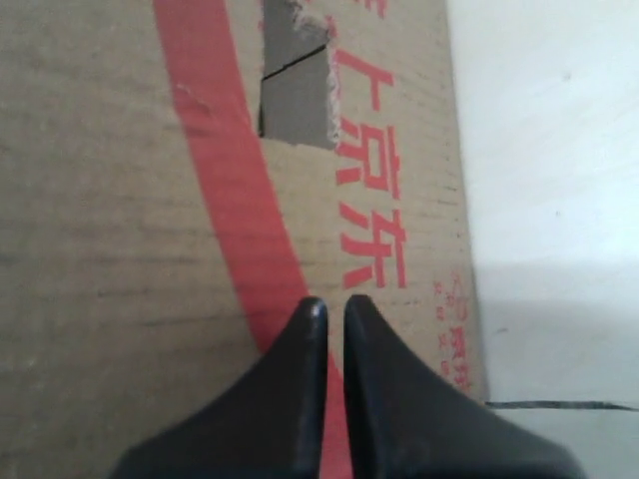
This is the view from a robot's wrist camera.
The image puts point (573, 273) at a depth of 0.185 m.
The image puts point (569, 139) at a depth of 0.191 m.
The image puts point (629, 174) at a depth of 0.177 m.
